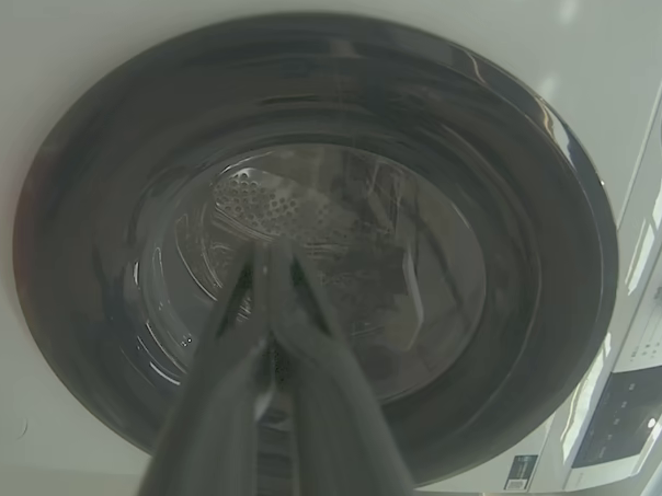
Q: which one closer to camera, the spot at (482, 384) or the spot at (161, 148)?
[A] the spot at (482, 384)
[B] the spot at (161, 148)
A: B
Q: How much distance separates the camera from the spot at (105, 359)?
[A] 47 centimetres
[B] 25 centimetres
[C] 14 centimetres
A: A
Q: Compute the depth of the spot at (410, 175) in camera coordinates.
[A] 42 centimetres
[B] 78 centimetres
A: A
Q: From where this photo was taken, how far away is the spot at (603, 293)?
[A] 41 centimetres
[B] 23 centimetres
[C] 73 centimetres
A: A
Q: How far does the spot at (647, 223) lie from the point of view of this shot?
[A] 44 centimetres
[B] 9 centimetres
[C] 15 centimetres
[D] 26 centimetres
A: A
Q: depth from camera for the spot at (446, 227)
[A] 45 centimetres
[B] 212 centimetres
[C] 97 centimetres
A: A
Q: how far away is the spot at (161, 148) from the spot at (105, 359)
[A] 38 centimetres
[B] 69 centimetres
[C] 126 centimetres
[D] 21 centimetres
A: D
